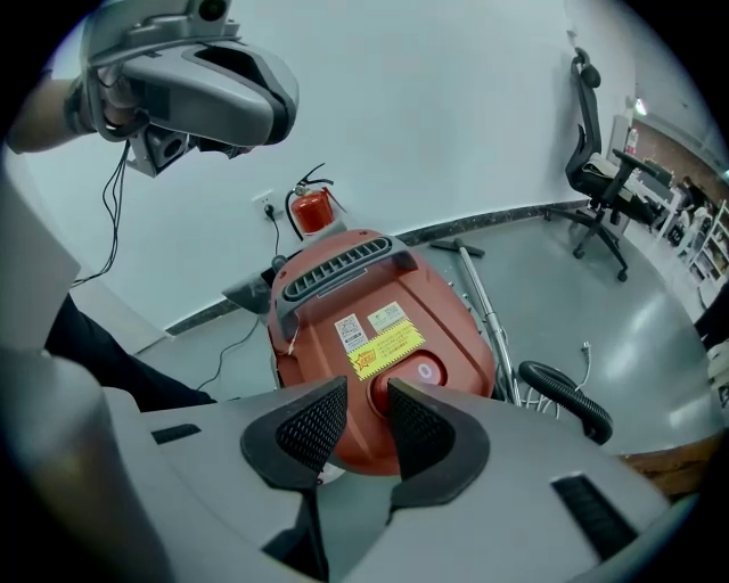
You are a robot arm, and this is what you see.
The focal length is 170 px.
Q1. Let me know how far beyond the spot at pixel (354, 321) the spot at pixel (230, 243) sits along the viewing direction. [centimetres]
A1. 43.9

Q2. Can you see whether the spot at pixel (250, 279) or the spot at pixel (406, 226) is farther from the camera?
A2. spot at pixel (406, 226)

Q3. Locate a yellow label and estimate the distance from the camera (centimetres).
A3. (385, 346), 12.9 centimetres

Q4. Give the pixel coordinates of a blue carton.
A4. Can't see any blue carton.

